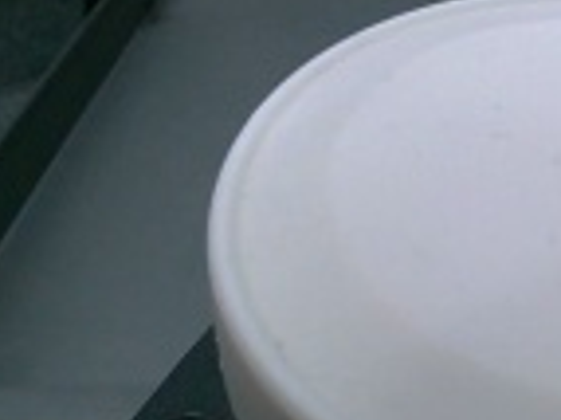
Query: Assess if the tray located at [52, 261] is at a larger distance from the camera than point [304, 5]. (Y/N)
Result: N
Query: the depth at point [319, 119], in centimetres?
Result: Approximately 7.3 centimetres
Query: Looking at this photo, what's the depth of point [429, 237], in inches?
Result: Approximately 2.5 inches
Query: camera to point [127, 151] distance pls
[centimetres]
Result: Approximately 26.1 centimetres
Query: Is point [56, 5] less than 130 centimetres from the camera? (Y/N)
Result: N
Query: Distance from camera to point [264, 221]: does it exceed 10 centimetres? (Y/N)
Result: N
